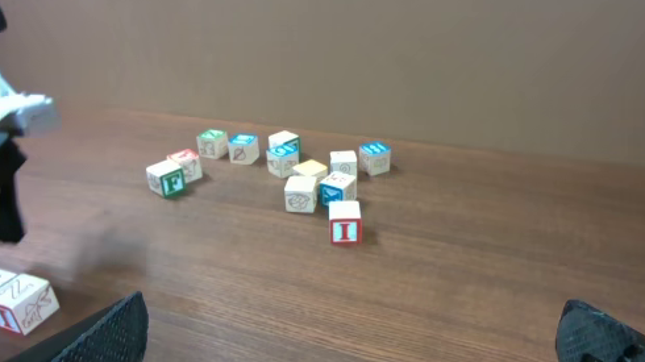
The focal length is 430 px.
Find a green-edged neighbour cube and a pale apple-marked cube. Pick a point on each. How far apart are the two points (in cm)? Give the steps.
Green-edged neighbour cube: pixel (165, 173), depth ≈ 48.8 cm
Pale apple-marked cube: pixel (21, 303), depth ≈ 30.5 cm
Difference in the image plane ≈ 9.3 cm
Depth difference = 48.8 - 30.5 = 18.3 cm
Distance = √(difference in the image plane² + depth difference²) = √(9.3² + 18.3²) = 20.5 cm
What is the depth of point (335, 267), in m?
0.38
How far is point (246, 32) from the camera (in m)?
0.64
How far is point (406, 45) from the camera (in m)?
0.58
